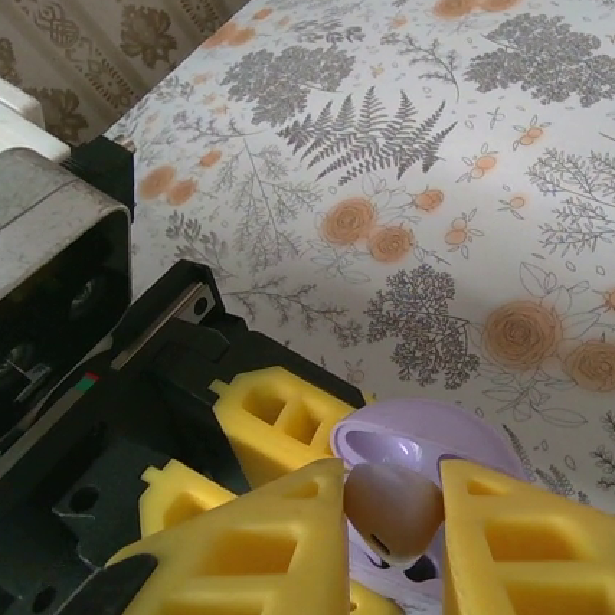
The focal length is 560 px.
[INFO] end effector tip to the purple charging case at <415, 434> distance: 3.0 cm
